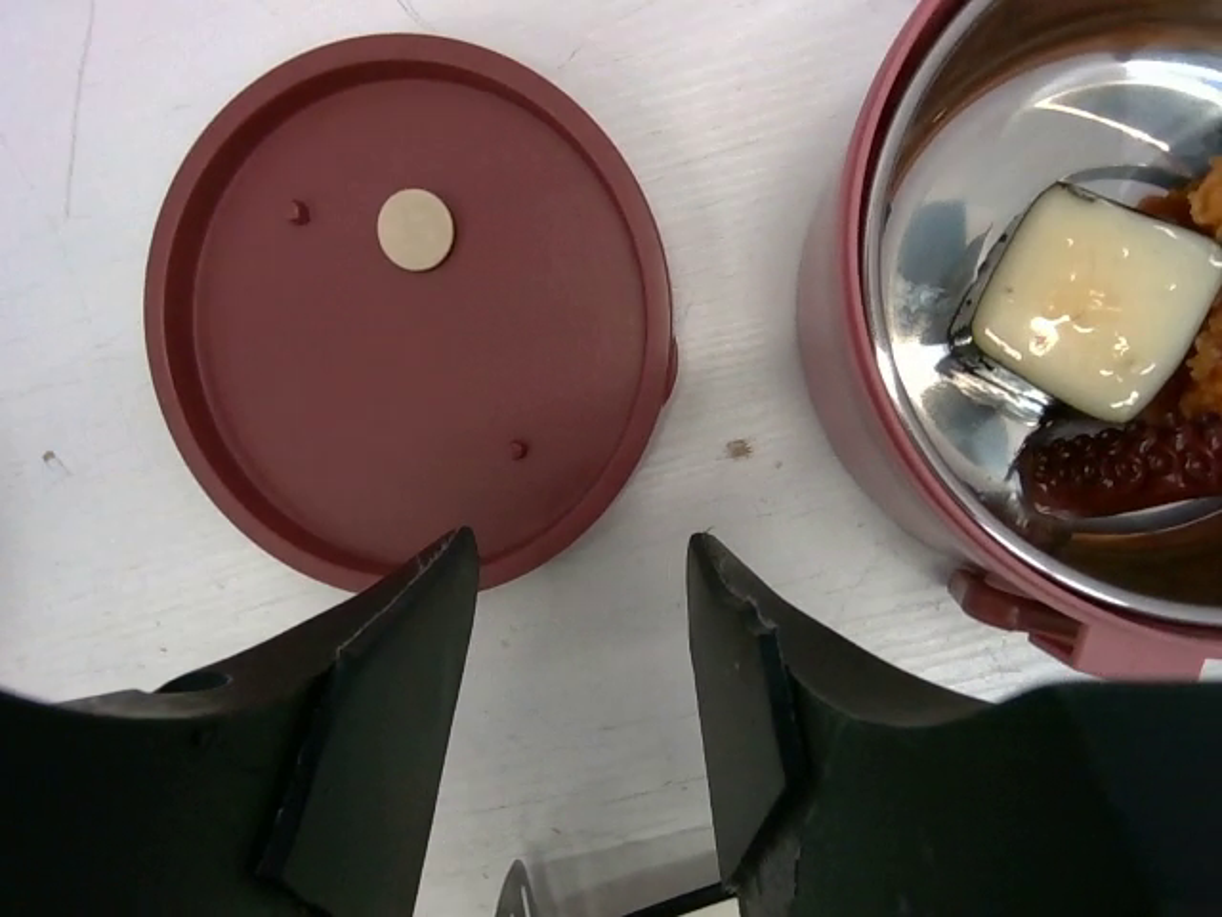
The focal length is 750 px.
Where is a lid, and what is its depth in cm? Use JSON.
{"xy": [409, 291], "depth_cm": 20.3}
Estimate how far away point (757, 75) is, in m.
0.196
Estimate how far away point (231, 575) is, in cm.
22.0
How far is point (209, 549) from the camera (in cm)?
22.1
